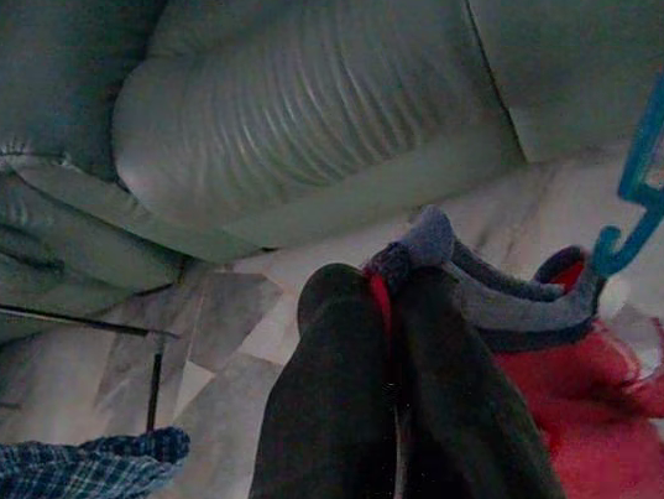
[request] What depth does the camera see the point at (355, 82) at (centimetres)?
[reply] 54.9
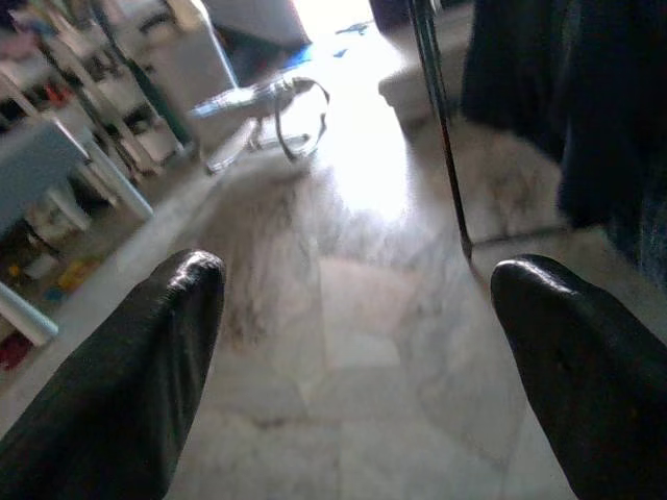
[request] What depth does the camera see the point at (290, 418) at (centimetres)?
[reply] 82.9
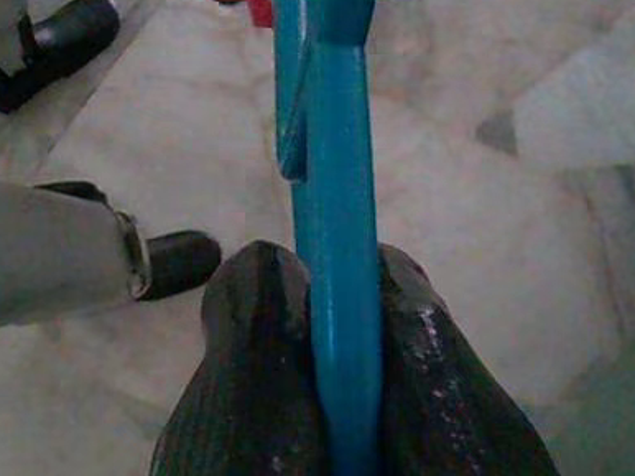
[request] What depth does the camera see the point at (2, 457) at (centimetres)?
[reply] 68.6
